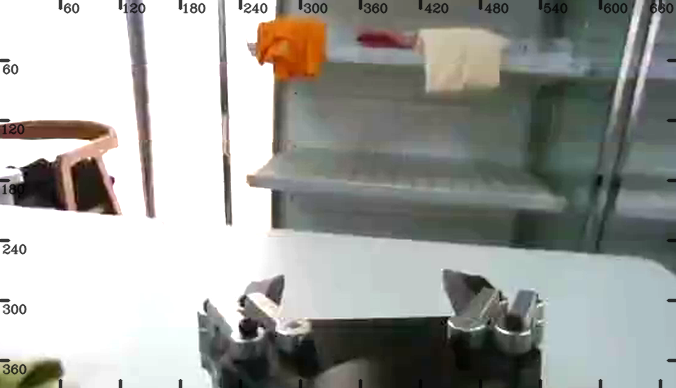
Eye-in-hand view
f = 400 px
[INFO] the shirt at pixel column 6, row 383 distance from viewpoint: 0.280 m
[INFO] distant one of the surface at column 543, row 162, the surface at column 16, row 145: the surface at column 16, row 145
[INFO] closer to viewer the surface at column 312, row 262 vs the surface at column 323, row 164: the surface at column 312, row 262
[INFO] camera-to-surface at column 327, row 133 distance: 1.498 m
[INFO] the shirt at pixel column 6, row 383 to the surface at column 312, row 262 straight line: 0.313 m
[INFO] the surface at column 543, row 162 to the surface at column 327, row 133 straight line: 0.775 m
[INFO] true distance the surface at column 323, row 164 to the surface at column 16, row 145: 1.564 m
